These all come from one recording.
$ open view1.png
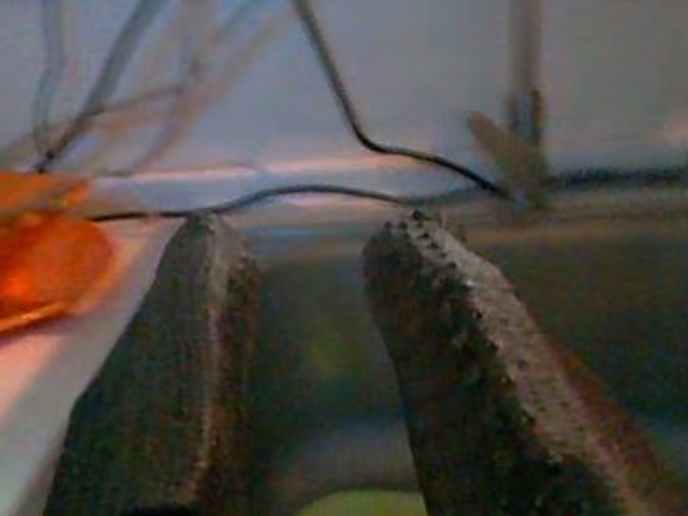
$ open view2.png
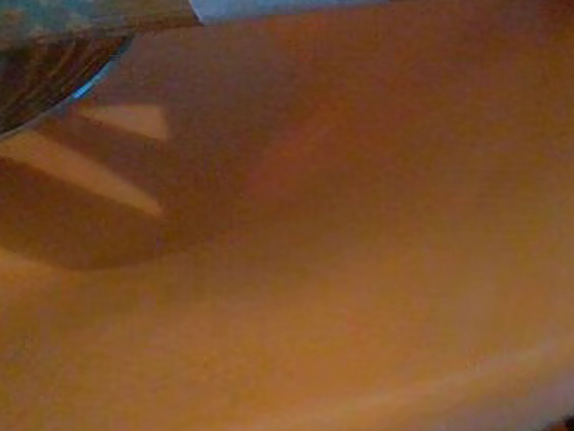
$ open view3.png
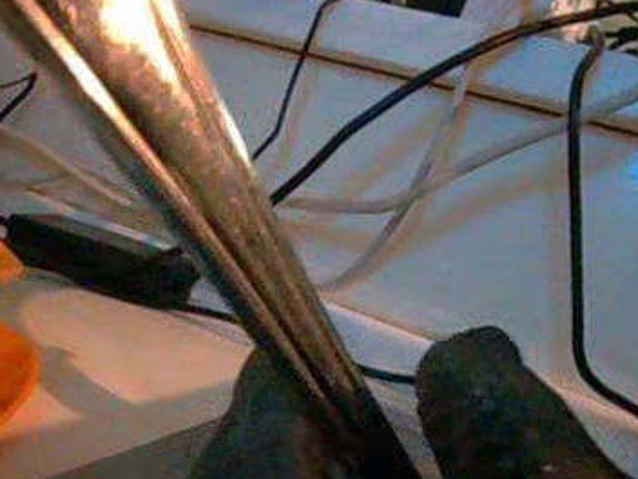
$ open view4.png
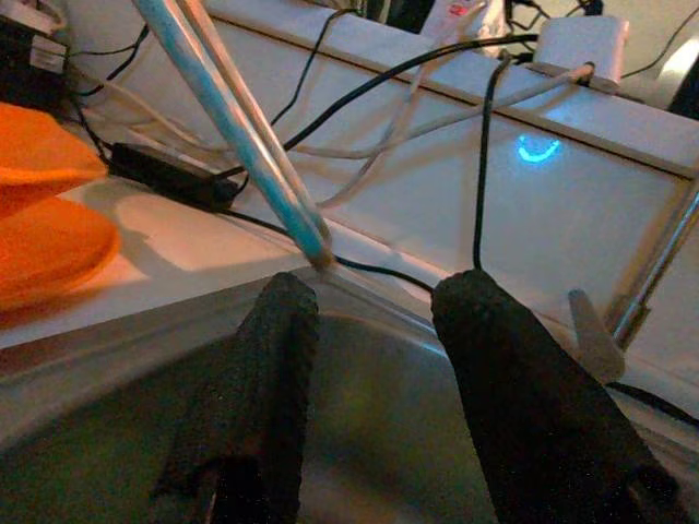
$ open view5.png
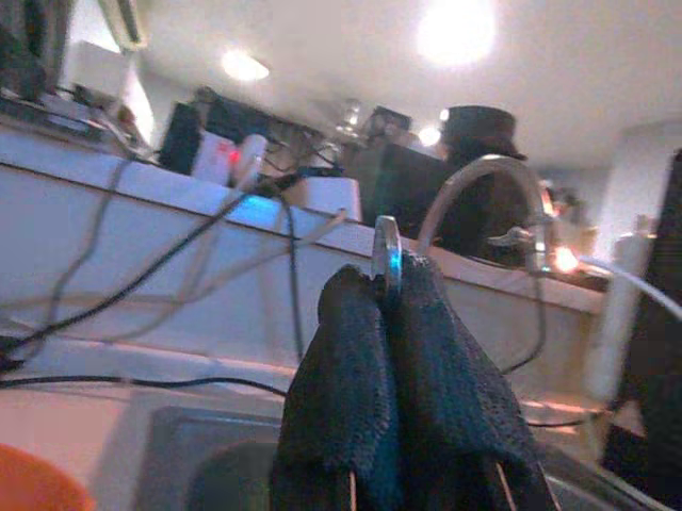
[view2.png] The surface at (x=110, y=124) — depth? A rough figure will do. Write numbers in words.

fourteen centimetres

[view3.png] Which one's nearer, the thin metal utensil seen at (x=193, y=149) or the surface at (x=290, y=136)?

the thin metal utensil seen at (x=193, y=149)

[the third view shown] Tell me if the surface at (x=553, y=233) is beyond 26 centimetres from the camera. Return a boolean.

true

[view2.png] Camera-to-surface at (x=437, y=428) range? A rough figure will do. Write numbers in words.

five centimetres

